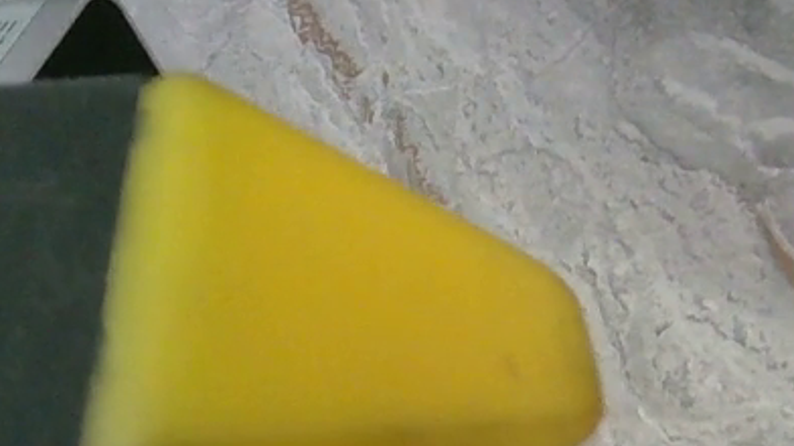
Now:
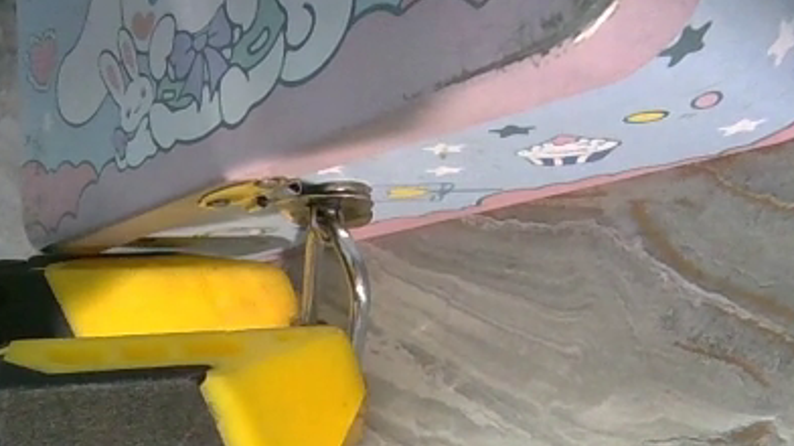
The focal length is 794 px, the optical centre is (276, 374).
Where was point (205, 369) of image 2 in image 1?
moved
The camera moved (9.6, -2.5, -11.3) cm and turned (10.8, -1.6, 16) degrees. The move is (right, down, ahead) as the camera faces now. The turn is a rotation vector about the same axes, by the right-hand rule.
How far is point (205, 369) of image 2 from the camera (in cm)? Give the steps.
Same point in image 1: it moved, so can't triangulate
Estimated depth ≈ 12.3 cm
